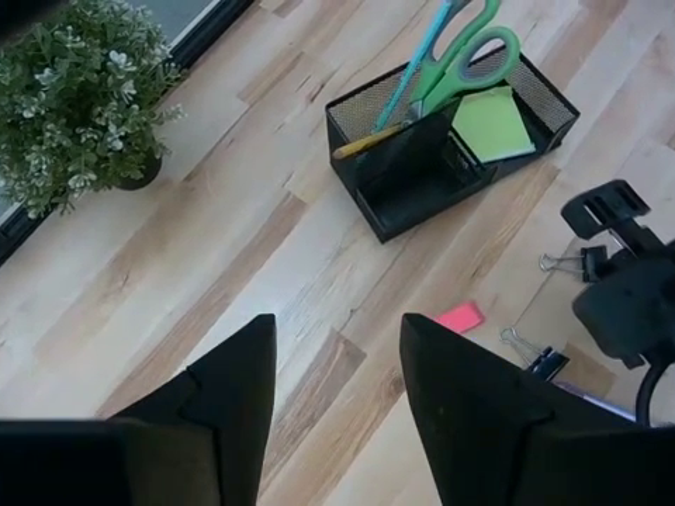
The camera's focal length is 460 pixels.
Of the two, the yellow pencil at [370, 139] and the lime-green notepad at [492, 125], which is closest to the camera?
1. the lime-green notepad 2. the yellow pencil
2
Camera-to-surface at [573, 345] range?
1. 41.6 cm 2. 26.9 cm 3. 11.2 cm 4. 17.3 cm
1
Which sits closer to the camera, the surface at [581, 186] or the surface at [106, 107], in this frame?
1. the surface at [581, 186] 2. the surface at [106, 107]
2
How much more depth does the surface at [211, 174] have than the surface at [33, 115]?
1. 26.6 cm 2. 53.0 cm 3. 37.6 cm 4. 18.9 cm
4
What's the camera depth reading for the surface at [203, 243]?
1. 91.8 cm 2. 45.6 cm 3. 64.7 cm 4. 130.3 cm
2
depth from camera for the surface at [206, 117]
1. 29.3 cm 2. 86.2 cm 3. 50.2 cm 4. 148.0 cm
3
